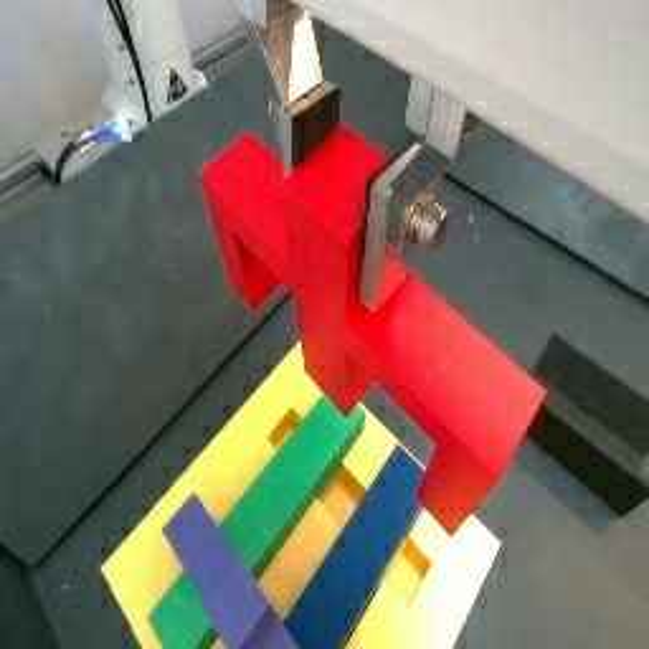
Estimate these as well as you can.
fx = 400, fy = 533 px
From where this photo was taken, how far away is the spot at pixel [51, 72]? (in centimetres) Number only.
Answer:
68.4
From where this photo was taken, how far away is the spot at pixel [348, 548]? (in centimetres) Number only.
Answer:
29.4
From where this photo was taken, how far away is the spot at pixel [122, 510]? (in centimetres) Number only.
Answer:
39.2
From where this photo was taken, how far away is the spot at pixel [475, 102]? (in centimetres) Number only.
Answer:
6.7
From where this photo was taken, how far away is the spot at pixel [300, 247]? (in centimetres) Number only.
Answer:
14.9
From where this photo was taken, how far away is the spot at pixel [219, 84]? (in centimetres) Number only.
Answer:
45.6
